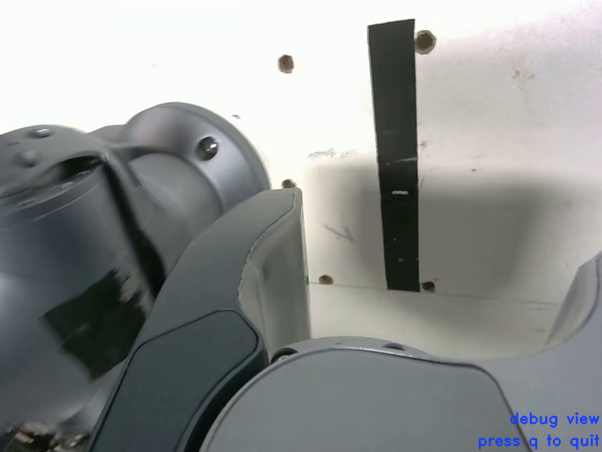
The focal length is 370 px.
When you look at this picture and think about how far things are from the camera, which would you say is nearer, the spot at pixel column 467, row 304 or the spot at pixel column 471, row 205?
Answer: That would be the spot at pixel column 471, row 205.
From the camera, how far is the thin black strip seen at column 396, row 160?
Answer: 0.186 m.
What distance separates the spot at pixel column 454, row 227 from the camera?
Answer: About 0.196 m from the camera.
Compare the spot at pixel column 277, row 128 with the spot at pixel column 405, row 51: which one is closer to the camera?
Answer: Should be the spot at pixel column 405, row 51.
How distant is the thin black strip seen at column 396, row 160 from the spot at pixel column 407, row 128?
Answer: They're about 0.017 m apart.
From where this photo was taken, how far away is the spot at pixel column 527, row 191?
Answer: The depth is 0.174 m.
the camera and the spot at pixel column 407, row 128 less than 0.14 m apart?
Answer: Nope.
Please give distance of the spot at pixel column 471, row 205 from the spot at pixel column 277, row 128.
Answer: Around 0.108 m.
